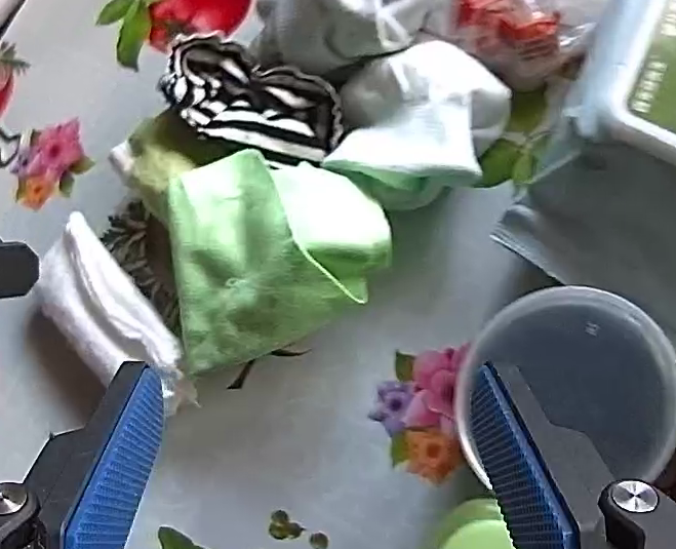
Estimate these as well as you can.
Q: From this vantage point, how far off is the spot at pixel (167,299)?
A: Estimated at 0.283 meters.
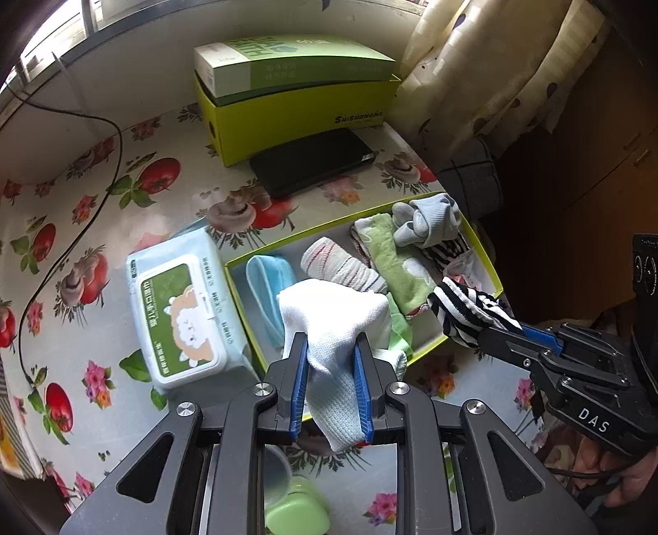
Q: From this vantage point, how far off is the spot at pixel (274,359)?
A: Estimated at 0.223 meters.
